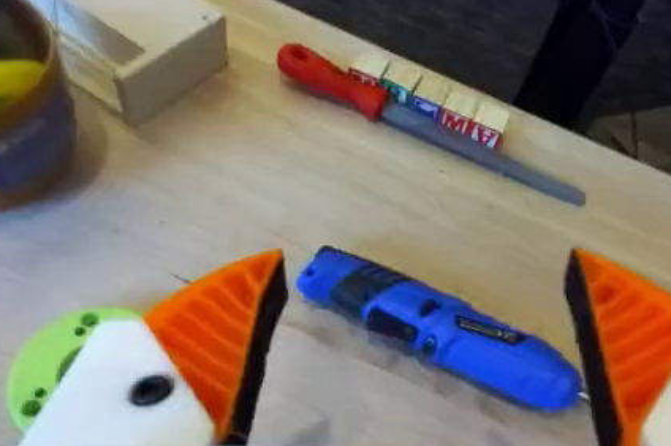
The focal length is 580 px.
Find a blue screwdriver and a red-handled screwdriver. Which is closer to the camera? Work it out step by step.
Blue screwdriver: pixel (440, 332), depth ~ 38.1 cm
Red-handled screwdriver: pixel (337, 81), depth ~ 51.5 cm
Compare the depths: 38.1 < 51.5
Closer: blue screwdriver
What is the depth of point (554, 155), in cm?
56.0
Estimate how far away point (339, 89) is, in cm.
51.7
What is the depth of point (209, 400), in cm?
15.3
